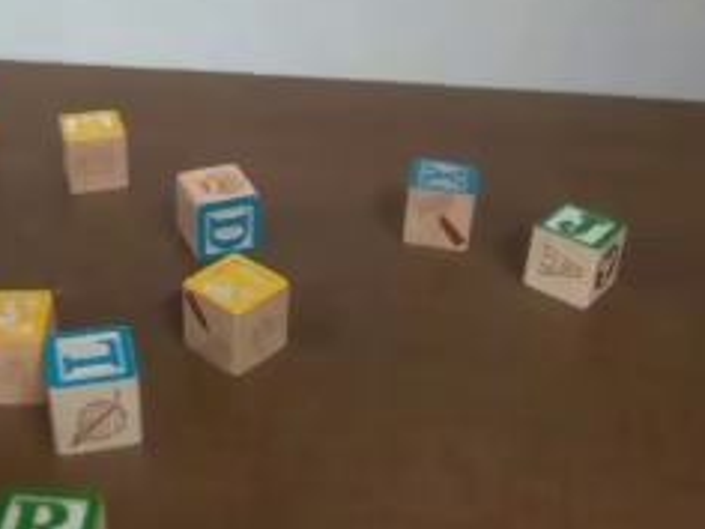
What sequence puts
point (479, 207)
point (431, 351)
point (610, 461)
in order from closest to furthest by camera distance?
point (610, 461)
point (431, 351)
point (479, 207)

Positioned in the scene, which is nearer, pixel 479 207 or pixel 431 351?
pixel 431 351

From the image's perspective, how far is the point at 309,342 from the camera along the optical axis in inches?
15.72

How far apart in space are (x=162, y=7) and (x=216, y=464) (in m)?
0.356

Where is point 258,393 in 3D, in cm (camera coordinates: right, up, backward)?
(-3.7, -4.8, -37.1)

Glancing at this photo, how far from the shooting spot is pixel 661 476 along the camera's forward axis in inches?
13.98

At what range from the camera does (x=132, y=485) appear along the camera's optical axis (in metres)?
0.327

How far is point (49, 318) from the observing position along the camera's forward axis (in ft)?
1.150

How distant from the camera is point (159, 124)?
55.7 centimetres

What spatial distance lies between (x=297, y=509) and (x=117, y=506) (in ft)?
0.193

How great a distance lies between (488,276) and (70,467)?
20.7 centimetres

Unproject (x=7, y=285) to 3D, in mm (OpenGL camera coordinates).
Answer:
(-152, -9, -413)

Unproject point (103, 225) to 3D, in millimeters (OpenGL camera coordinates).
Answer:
(-121, 19, -459)

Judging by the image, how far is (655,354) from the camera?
41.2 cm

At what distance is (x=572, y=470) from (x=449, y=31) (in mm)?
335

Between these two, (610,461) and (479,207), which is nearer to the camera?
(610,461)

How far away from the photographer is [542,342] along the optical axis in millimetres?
412

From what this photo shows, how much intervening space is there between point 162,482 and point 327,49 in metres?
0.357

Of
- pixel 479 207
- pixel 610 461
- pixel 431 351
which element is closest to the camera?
pixel 610 461

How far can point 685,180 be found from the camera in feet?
1.773

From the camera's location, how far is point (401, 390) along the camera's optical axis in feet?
1.246

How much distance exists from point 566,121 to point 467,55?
74 mm
